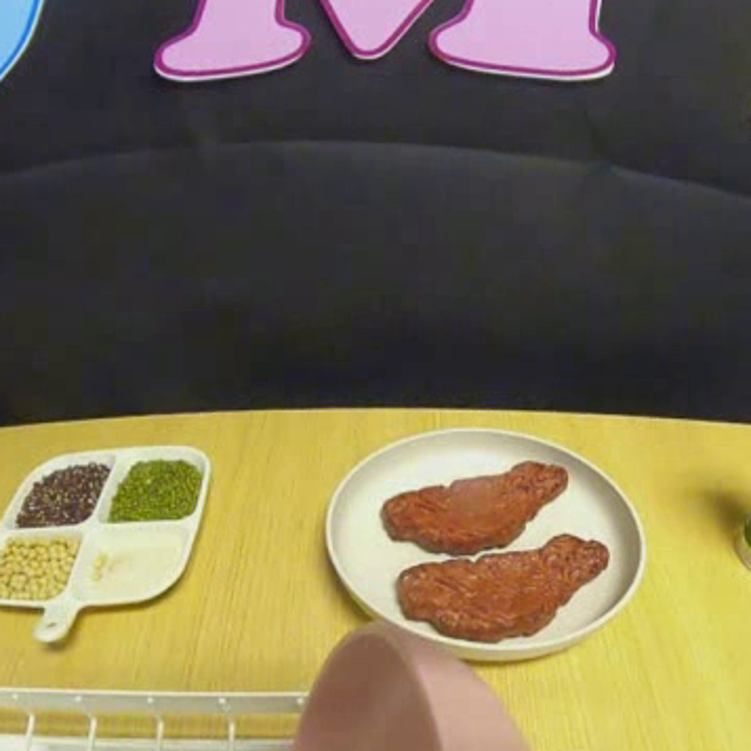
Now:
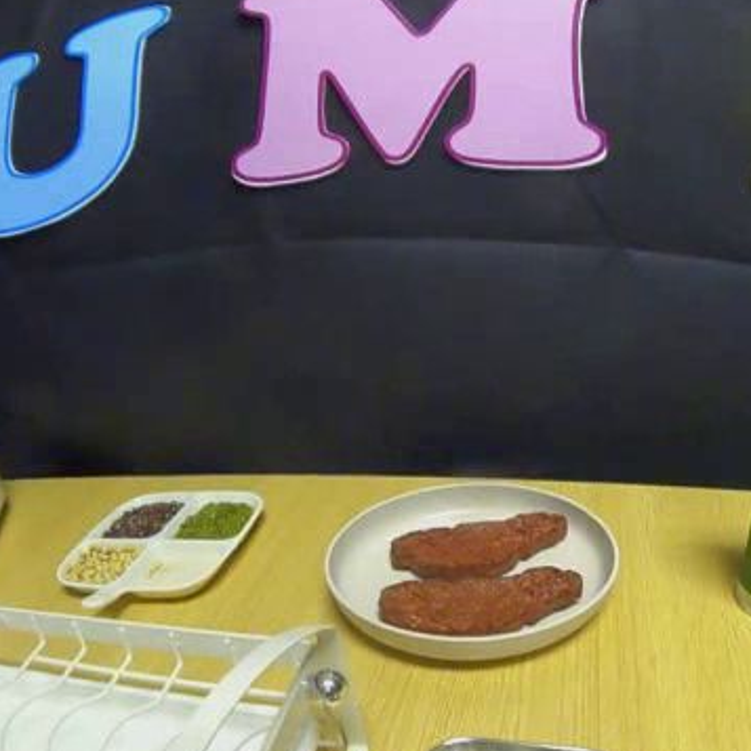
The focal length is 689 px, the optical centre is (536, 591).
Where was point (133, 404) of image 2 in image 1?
[15, 342]
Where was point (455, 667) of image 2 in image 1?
[502, 666]
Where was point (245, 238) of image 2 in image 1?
[163, 141]
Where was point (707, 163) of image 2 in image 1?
[713, 90]
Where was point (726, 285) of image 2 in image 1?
[706, 211]
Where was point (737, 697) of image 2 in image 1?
out of view
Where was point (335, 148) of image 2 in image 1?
[292, 39]
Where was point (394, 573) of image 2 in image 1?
[400, 549]
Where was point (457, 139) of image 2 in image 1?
[445, 37]
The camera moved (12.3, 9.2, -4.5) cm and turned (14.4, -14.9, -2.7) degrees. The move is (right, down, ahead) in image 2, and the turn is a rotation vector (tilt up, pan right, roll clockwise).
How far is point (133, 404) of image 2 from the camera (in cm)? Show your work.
Same point in image 1: (15, 342)
Lens distortion: too large to triangulate
Depth ≈ 63.0 cm
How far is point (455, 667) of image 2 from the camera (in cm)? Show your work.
Same point in image 1: (502, 666)
Lens distortion: too large to triangulate
Depth ≈ 40.2 cm
